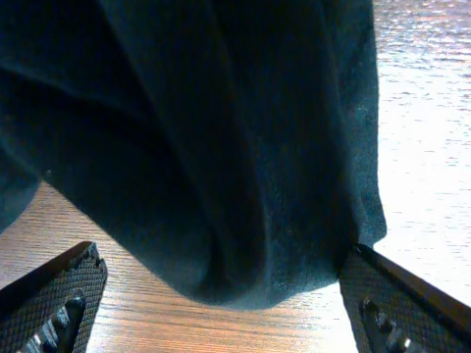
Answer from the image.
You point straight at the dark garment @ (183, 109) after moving 0.8cm left and 5.5cm up.
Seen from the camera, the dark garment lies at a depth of 7.2cm.
